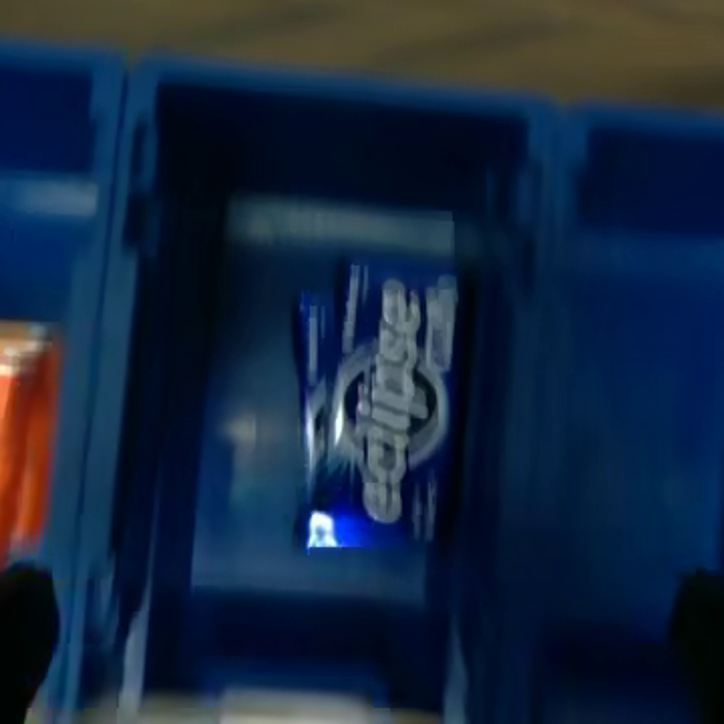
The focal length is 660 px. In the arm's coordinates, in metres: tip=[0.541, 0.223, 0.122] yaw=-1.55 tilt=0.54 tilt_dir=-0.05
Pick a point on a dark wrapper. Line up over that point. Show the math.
Dark wrapper: at (379, 405)
Going straight down, the gripper lands at: (361, 494)
Error right in the image ≈ 0.004 m
Error up in the image ≈ 0.024 m
Image right, in the arm's axes = (cos(yaw), sin(yaw)) = (cos(-1.55), sin(-1.55)) = (0.021, -1.000)
Image up, in the arm's axes = (-sin(yaw), cos(yaw)) = (1.000, 0.021)
Move = error right × image right + error up × image up = 0.004 × (0.021, -1.000) + 0.024 × (1.000, 0.021) = (0.024, -0.003) m
New position = tip + move = (0.541, 0.223) + (0.024, -0.003) = (0.565, 0.220) m
Length of the move = √(0.024² + (-0.003)²) = 0.024 m
Already lined up (within 0.02 m)? 0.024 ≥ 0.02, so no
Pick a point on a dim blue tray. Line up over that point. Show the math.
Dim blue tray: at (546, 302)
Going straight down, the gripper lands at: (361, 494)
Error right in the image ≈ 0.040 m
Error up in the image ≈ 0.048 m
Image right, in the arm's axes = (cos(yaw), sin(yaw)) = (cos(-1.55), sin(-1.55)) = (0.021, -1.000)
Image up, in the arm's axes = (-sin(yaw), cos(yaw)) = (1.000, 0.021)
Move = error right × image right + error up × image up = 0.040 × (0.021, -1.000) + 0.048 × (1.000, 0.021) = (0.049, -0.039) m
New position = tip + move = (0.541, 0.223) + (0.049, -0.039) = (0.590, 0.184) m
Length of the move = √(0.049² + (-0.039)²) = 0.063 m
Already lined up (within 0.02 m)? 0.063 ≥ 0.02, so no
